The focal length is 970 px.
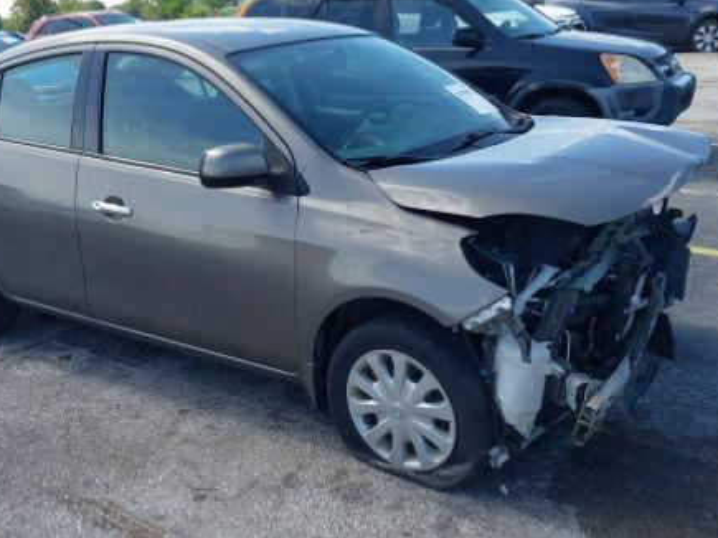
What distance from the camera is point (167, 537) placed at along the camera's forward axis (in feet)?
11.4

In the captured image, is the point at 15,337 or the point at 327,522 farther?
the point at 15,337

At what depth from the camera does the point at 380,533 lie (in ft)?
11.3

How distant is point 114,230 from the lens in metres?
4.31

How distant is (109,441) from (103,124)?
4.69 ft

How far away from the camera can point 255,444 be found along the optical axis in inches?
162

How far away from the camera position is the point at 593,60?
8.52 m

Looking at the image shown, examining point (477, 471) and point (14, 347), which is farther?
point (14, 347)

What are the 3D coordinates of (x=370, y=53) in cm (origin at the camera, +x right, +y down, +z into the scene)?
(6, -105, 474)

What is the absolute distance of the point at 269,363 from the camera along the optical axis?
404 centimetres

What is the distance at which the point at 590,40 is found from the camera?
8.83 metres

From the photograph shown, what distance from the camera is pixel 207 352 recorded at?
4.24 meters

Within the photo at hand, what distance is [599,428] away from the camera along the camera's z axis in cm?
393

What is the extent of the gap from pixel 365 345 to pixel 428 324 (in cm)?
26

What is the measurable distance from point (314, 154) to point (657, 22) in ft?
56.9

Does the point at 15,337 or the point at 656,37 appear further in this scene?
the point at 656,37

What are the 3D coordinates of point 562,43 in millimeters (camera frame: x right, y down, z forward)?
(1792, -1992, 8678)

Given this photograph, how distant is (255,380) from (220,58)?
5.16 feet

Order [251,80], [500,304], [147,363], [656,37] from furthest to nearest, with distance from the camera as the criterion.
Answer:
[656,37] → [147,363] → [251,80] → [500,304]

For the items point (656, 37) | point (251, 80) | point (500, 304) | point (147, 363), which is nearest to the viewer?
point (500, 304)

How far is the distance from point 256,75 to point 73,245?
1.23 metres

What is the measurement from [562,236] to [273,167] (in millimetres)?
1138

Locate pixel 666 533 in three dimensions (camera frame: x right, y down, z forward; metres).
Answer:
(1.05, 0.90, 3.37)
